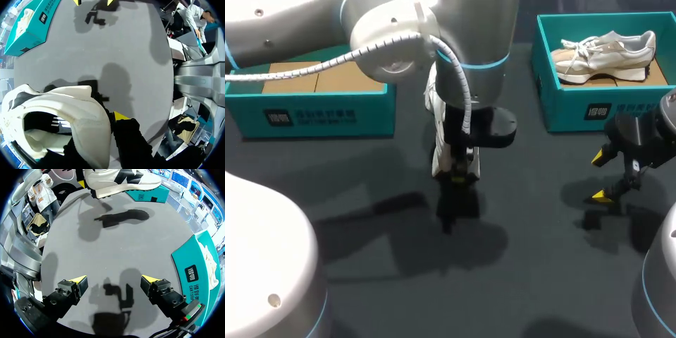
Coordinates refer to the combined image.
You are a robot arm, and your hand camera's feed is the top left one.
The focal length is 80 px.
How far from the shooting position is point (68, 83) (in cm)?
26.3

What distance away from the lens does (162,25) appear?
28.6 centimetres

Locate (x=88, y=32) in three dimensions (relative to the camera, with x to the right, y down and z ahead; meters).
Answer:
(-0.093, -0.201, 0.254)

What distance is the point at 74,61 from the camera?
25.9cm

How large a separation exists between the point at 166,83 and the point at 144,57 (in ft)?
0.54

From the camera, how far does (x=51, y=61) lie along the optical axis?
0.24 metres

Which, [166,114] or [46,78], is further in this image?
[166,114]

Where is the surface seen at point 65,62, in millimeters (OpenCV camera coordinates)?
(-178, -85, 254)

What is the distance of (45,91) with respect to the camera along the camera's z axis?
0.25 meters

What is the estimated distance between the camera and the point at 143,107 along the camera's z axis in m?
0.31

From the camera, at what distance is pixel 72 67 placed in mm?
260

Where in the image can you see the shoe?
(65, 121)

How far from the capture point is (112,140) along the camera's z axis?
1.009ft

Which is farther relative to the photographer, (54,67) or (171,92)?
(171,92)

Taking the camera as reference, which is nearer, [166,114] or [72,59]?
[72,59]

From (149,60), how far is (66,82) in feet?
1.11

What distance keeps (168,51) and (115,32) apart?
27.5 centimetres

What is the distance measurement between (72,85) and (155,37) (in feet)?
1.37
